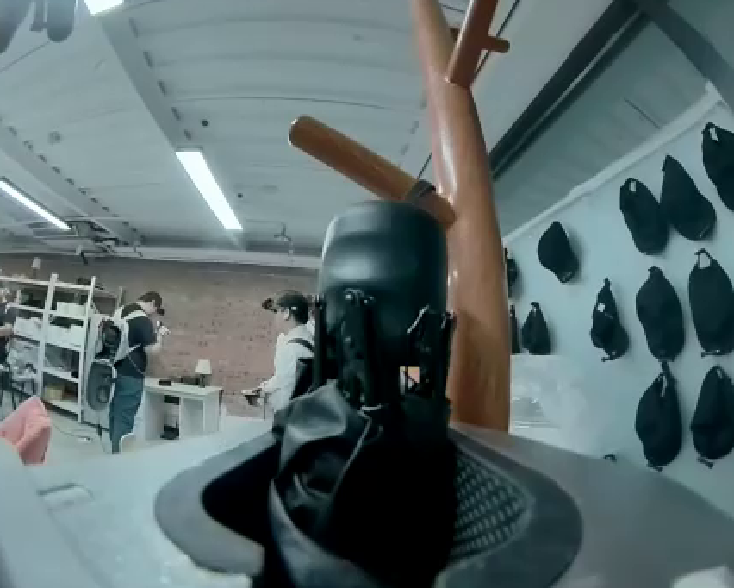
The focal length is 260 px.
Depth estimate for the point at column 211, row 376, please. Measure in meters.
About 3.09 m.
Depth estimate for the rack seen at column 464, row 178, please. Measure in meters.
About 0.12 m.
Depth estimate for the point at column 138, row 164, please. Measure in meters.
About 1.82 m.
